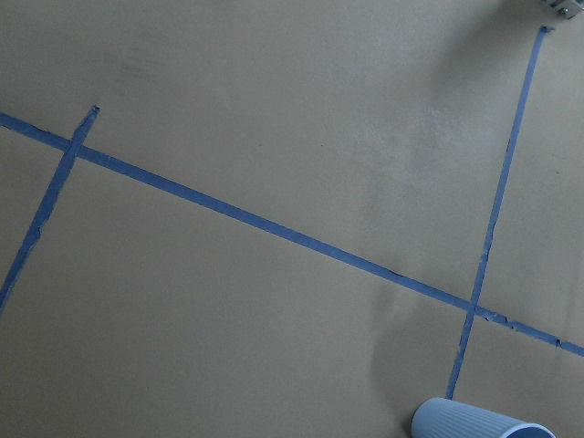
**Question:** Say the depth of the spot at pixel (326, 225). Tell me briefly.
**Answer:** The depth of the spot at pixel (326, 225) is 38.9cm.

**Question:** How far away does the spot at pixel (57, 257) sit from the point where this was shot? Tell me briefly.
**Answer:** The camera is separated from the spot at pixel (57, 257) by 31.5cm.

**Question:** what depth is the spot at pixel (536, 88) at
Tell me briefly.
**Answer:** From the viewpoint of this photo, the spot at pixel (536, 88) is 48.8cm away.

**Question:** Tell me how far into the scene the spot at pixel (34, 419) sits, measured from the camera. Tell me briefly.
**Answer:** From the lens, the spot at pixel (34, 419) is about 30.3cm away.

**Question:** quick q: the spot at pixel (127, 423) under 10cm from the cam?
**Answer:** Nope.

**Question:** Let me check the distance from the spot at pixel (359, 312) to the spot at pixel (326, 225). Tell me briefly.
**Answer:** The Euclidean distance from the spot at pixel (359, 312) to the spot at pixel (326, 225) measures 8.6cm.

